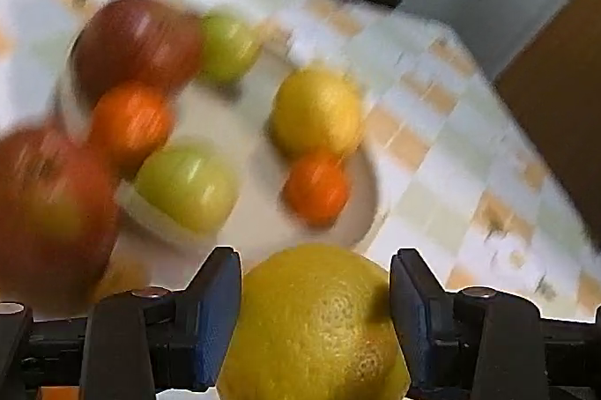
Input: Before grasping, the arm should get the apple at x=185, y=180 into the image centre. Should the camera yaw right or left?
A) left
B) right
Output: A) left
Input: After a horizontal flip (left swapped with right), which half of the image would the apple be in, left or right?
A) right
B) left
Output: A) right
